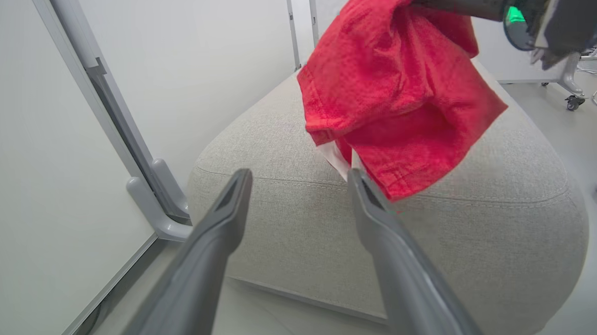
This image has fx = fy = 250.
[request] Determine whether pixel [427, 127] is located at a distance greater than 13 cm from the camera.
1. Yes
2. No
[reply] 1
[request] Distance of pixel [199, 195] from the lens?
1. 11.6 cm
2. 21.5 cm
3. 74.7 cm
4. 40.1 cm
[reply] 4
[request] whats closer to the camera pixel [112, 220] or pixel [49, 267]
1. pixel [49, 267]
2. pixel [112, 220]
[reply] 1
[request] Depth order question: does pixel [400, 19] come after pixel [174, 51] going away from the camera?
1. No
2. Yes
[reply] 1
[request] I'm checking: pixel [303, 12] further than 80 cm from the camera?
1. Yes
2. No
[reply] 1
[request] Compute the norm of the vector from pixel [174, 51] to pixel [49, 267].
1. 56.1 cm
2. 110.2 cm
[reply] 1
